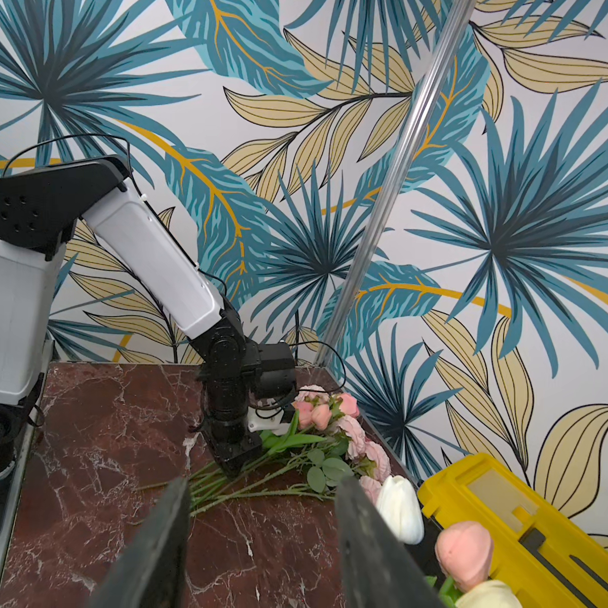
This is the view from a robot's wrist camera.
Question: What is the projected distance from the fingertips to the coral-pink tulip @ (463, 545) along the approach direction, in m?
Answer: 0.084 m

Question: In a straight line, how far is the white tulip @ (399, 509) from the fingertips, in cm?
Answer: 21.4 cm

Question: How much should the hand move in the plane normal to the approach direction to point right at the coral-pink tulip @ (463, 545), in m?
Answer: 0.143 m to the right and 0.168 m down

